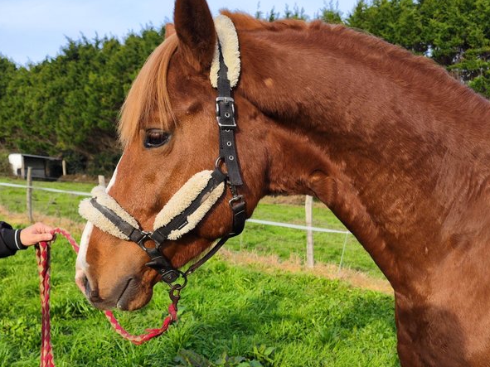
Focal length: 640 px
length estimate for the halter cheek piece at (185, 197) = 455 mm
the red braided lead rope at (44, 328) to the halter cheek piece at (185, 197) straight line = 587 mm
